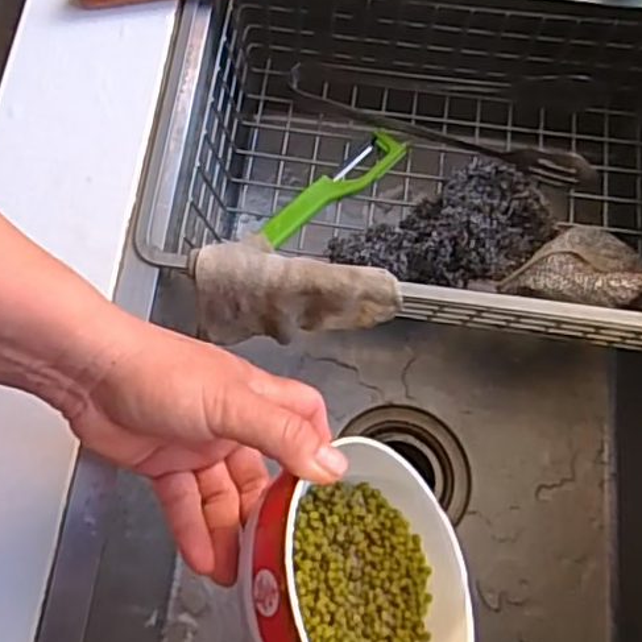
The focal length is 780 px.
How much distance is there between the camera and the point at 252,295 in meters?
0.456

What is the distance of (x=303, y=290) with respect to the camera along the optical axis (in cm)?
45.1

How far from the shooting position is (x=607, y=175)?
0.584 metres

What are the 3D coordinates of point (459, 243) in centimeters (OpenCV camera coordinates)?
(9.2, -5.6, 52.6)

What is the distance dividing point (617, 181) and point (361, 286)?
25.6cm

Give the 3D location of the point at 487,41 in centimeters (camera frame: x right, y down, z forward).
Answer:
(12.2, -20.9, 55.8)

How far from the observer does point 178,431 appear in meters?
0.326

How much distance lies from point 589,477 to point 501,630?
5.17 inches

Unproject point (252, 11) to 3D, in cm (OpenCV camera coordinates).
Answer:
(-5.1, -23.3, 54.9)

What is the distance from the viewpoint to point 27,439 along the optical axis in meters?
0.425

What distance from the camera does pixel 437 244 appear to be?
524 millimetres

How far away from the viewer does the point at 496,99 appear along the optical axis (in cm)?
59.9

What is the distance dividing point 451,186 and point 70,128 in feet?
0.852

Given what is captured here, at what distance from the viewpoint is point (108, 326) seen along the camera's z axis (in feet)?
1.074

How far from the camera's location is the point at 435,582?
0.400 meters

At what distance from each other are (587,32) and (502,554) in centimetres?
39.2
